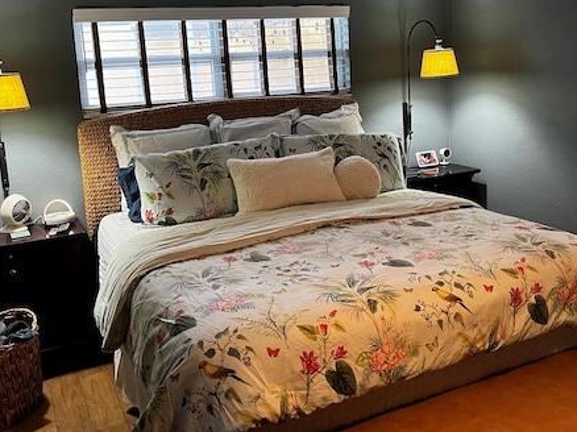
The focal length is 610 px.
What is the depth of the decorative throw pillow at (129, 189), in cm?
336.3
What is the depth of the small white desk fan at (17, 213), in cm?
335.5
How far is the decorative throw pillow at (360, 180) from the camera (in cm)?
334.2
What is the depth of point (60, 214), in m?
3.506
